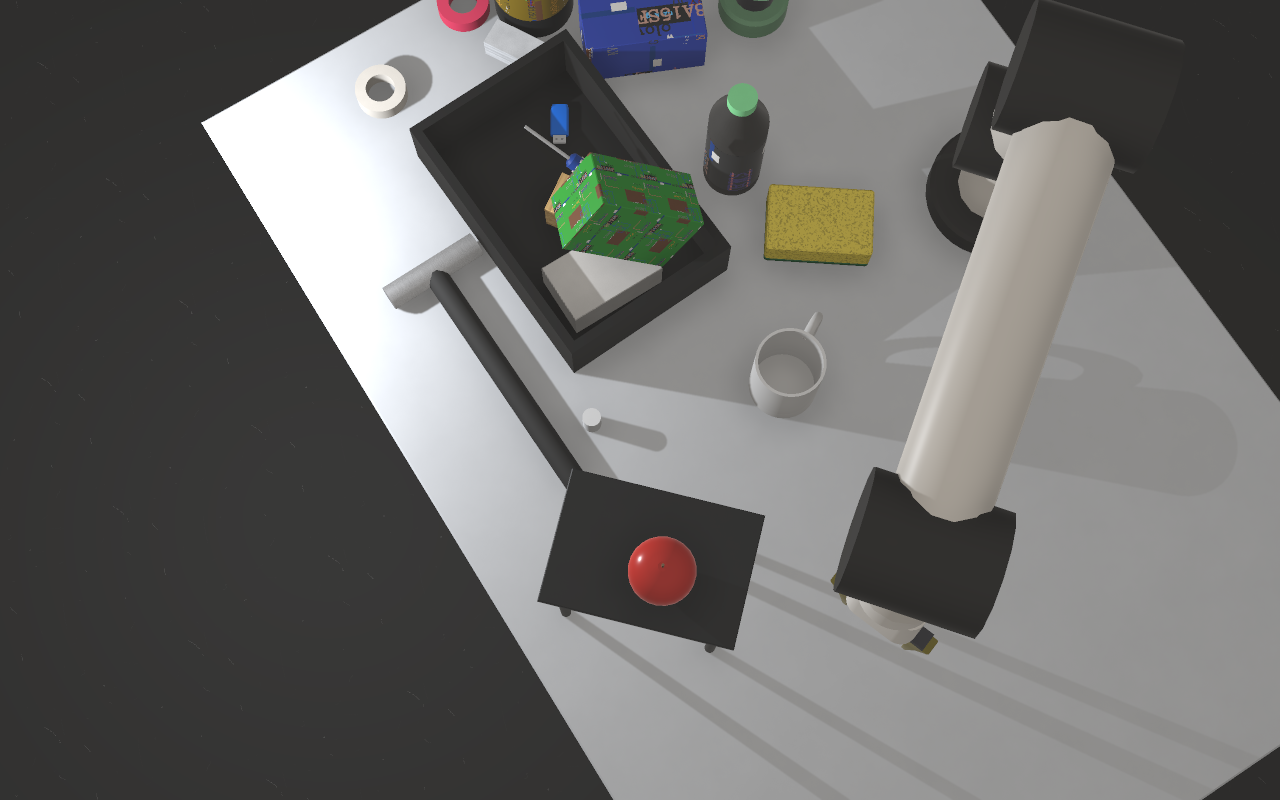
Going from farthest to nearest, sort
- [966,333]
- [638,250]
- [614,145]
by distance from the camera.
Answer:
[614,145], [638,250], [966,333]

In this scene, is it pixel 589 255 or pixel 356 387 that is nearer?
pixel 589 255

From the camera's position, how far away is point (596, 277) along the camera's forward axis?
5.674 feet

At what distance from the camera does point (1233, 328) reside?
2.597 metres

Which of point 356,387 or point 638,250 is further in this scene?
point 356,387

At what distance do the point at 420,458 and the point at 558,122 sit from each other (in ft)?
1.308

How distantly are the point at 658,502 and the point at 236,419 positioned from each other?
1.172 metres

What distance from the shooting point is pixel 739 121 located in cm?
165.3

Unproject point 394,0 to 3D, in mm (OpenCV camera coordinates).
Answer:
(-403, -656, 2725)

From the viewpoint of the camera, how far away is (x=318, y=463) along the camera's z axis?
2534 millimetres

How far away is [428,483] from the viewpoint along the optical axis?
1.725 meters

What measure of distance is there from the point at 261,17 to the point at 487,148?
3.505ft

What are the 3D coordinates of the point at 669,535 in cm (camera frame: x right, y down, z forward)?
(2.8, 12.7, 156.1)

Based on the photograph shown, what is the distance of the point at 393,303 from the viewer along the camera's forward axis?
175.0 cm

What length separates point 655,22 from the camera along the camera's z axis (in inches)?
69.71

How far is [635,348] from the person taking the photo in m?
1.762

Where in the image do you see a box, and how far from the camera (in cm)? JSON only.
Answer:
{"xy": [596, 285], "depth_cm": 172.7}

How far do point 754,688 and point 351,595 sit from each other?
0.977 m
